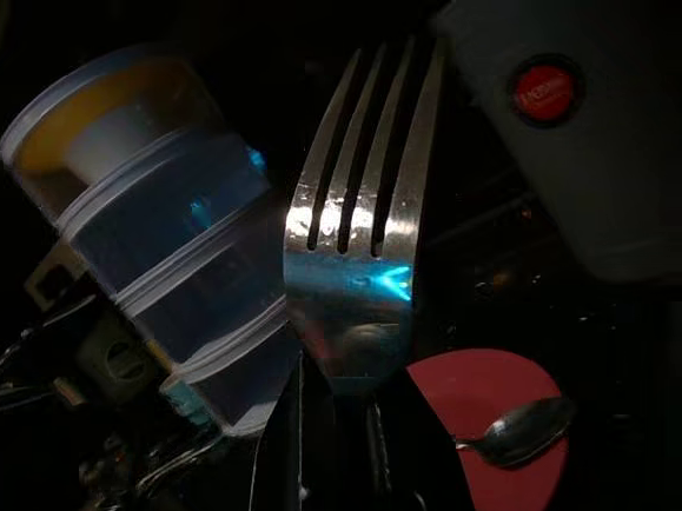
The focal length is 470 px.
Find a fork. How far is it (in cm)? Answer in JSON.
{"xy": [357, 237], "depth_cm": 8.1}
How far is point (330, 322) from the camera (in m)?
0.080
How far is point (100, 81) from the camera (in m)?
0.459
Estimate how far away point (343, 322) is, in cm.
7.9
